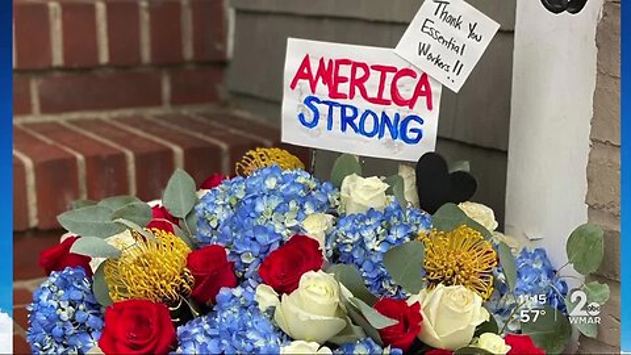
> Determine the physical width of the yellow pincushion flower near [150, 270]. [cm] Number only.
8.6
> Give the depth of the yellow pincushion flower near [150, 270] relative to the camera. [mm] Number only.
1569
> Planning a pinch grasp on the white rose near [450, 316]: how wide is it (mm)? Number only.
66
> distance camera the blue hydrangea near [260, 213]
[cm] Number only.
160.4
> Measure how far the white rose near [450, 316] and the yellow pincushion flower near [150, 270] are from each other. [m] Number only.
0.318
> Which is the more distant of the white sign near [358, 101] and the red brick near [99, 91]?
red brick
